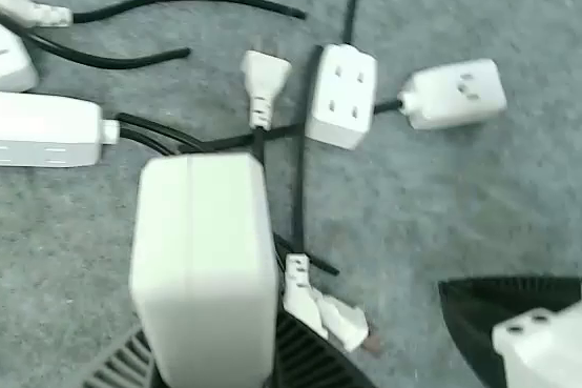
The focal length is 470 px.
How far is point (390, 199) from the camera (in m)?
0.260
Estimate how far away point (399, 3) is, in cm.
28.8
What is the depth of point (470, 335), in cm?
19.0
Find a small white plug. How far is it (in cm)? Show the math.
Position in the image: (459, 93)
Opposite edges: (402, 103), (502, 87)
Apparent size = √((502 - 402)² + (103 - 87)²) = 101 px
Actual size ≈ 5.7 cm
Depth = focal length × actual size / apparent size = 470 × 5.7 / 101 = 26.5 cm
